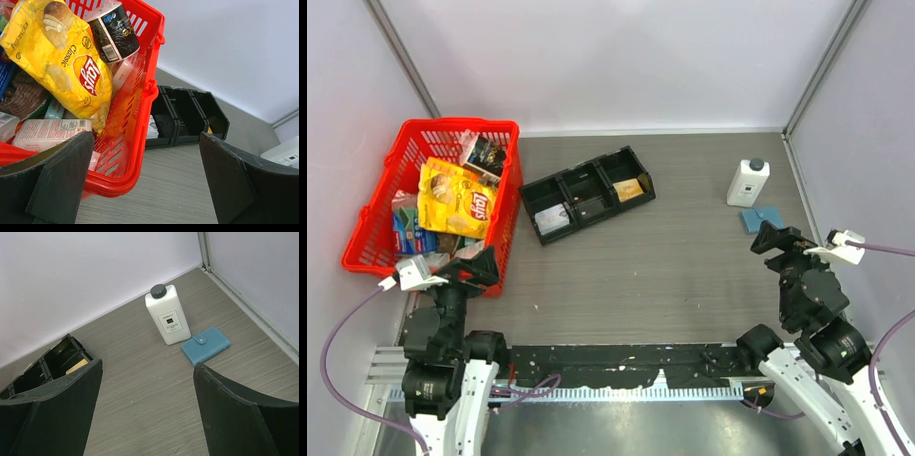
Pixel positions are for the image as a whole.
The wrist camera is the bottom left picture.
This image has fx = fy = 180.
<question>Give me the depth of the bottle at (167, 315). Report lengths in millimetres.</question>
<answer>432 mm.</answer>
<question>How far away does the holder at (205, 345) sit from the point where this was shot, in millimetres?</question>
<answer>458 mm.</answer>
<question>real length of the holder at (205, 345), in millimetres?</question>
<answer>107 mm.</answer>
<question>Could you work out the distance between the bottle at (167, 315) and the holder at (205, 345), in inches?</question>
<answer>4.9 in.</answer>
